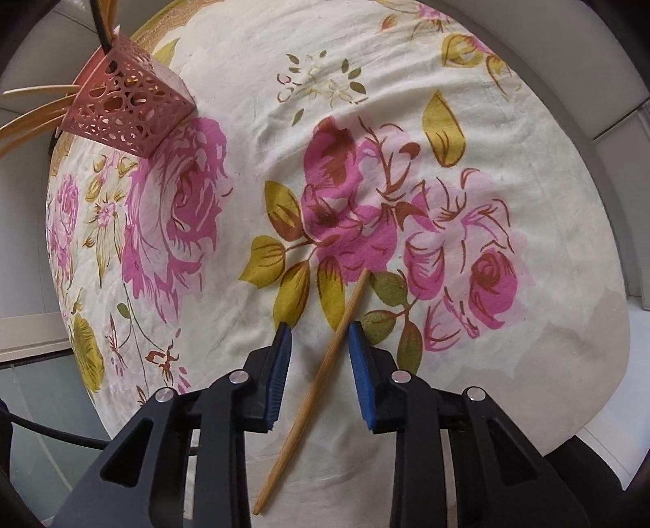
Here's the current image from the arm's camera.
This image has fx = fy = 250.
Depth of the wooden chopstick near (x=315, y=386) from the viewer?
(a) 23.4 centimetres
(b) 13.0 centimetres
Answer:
(b)
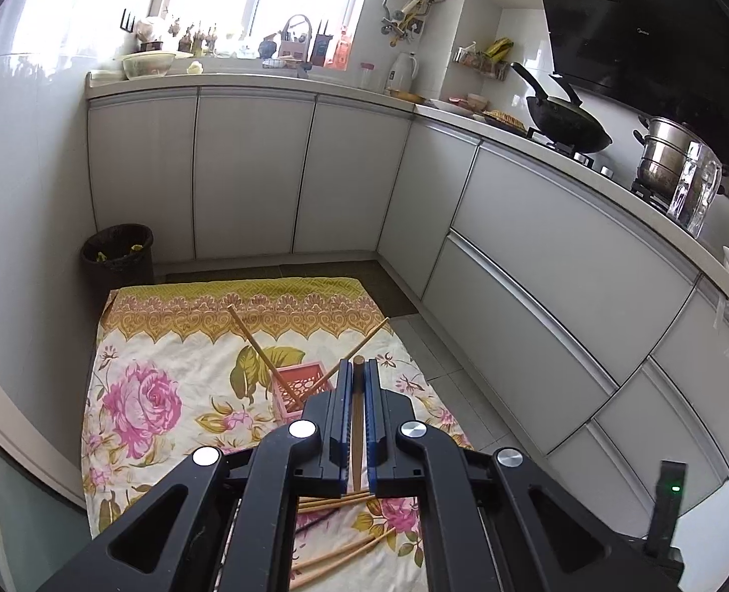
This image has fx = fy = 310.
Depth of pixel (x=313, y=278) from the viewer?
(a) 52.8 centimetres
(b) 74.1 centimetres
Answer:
(b)
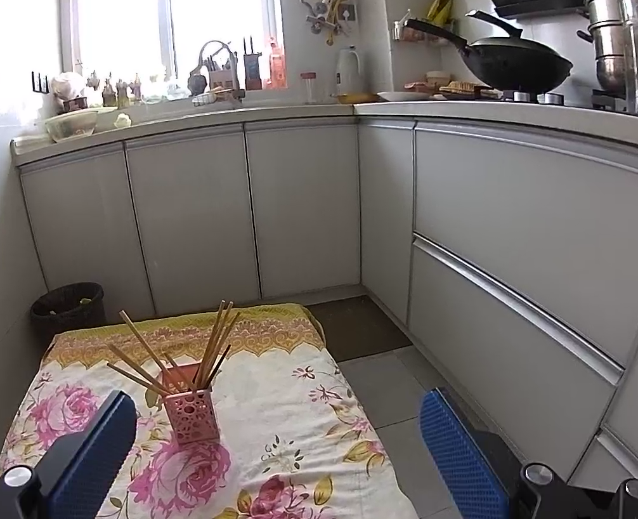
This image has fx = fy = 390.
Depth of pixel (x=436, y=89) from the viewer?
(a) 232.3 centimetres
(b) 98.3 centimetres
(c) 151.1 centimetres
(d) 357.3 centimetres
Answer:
(c)
